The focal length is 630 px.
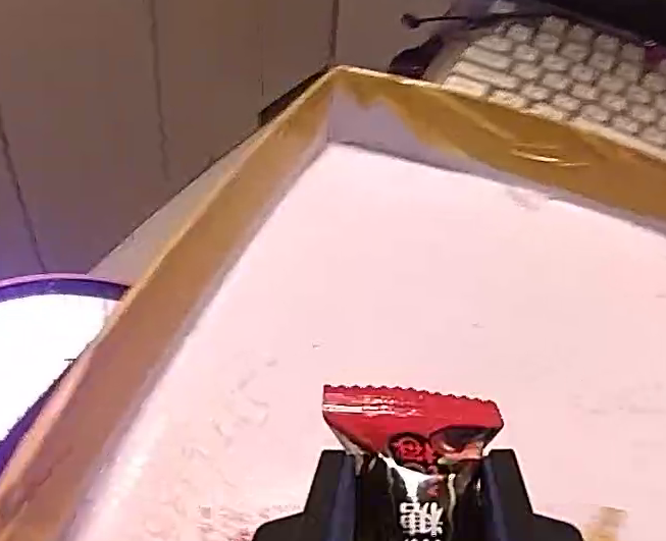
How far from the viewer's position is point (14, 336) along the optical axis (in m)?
0.421

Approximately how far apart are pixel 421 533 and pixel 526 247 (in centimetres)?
18.9

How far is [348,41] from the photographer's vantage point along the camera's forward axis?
1.749 meters

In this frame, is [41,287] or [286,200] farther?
[41,287]

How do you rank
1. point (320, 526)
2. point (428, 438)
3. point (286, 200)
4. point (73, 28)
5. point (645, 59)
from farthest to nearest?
1. point (73, 28)
2. point (645, 59)
3. point (286, 200)
4. point (428, 438)
5. point (320, 526)

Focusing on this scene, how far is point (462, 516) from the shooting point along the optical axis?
0.106 m

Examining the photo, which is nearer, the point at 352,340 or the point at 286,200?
the point at 352,340

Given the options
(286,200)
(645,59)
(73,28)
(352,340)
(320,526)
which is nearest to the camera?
(320,526)

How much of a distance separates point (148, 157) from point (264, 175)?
1070 mm

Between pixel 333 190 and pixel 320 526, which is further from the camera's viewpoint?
pixel 333 190

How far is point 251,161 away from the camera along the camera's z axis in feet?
0.776

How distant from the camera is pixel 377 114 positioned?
30.2 cm

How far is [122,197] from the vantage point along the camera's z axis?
1.222 meters

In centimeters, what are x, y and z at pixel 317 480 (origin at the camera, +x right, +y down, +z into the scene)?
(-0.3, 3.6, 10.4)

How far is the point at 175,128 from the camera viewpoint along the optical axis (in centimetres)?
129.1

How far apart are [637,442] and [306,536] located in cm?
15.8

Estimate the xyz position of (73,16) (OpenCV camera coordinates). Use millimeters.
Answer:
(-433, -416, 908)

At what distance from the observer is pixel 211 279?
0.227 meters

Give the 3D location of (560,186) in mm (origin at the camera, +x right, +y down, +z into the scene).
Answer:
(111, -43, 294)

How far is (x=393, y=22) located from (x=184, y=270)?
1625 millimetres

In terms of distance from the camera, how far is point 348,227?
269mm

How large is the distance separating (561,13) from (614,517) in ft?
1.130
